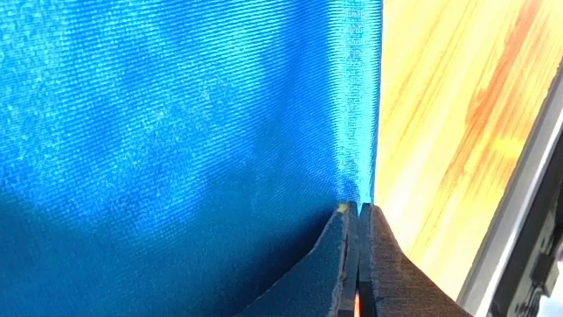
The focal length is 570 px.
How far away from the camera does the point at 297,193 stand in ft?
0.434

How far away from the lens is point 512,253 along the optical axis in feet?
0.953

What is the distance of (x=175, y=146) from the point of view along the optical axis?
0.104 m

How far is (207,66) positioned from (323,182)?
0.155 feet

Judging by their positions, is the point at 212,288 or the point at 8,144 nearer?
the point at 8,144

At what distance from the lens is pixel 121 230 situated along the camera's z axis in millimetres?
101

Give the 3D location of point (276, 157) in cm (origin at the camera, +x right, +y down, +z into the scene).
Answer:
(-0.1, 0.0, 12.4)

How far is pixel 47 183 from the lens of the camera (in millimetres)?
89

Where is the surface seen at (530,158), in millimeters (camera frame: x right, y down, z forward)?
(132, 0, 287)

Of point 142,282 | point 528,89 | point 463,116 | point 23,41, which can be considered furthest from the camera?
point 528,89

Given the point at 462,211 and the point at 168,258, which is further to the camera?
the point at 462,211

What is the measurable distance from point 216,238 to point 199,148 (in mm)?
21

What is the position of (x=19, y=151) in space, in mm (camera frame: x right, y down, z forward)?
(-36, -1, 85)

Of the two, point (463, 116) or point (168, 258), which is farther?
point (463, 116)

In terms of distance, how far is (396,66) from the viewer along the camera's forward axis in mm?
156

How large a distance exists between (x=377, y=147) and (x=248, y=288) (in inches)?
2.23

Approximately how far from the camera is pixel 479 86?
20.6cm

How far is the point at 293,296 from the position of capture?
0.287 feet

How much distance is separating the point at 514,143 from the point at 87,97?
21.9cm

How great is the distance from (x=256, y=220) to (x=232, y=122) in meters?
0.024

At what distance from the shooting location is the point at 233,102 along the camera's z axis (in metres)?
0.111

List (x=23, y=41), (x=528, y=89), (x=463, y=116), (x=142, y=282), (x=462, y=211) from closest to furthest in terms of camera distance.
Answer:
(x=23, y=41) < (x=142, y=282) < (x=463, y=116) < (x=462, y=211) < (x=528, y=89)
